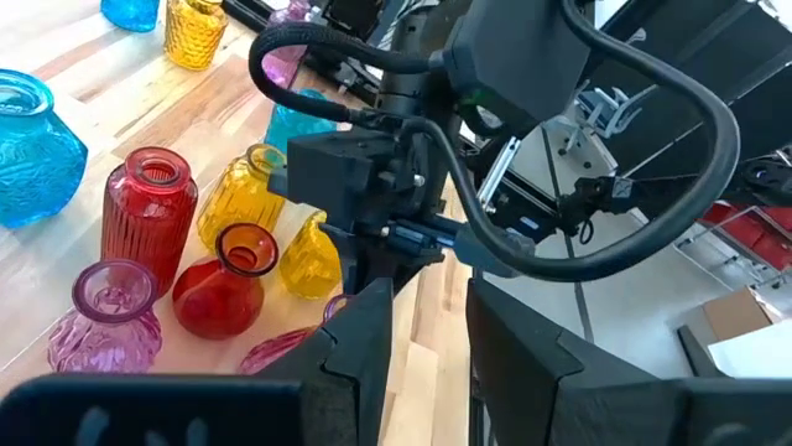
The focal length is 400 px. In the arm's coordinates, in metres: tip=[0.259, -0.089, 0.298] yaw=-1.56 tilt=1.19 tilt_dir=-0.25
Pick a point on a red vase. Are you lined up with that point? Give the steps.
Red vase: at (150, 191)
Going straight down, the gripper lands: below the image
Error right in the image: about -0.101 m
Error up in the image: about 0.123 m
Image right, in the arm's axes = (cos(yaw), sin(yaw)) = (cos(-1.56), sin(-1.56)) = (0.011, -1.000)
Image up, in the arm's axes = (-sin(yaw), cos(yaw)) = (1.000, 0.011)
Move = error right * image right + error up * image up = -0.101 * (0.011, -1.000) + 0.123 * (1.000, 0.011) = (0.122, 0.102) m
New position = tip + move = (0.259, -0.089) + (0.122, 0.102) = (0.381, 0.013) m
Length of the move = sqrt(0.122^2 + 0.102^2) = 0.159 m
Lined up (within 0.02 m)? 0.159 >= 0.02, so no
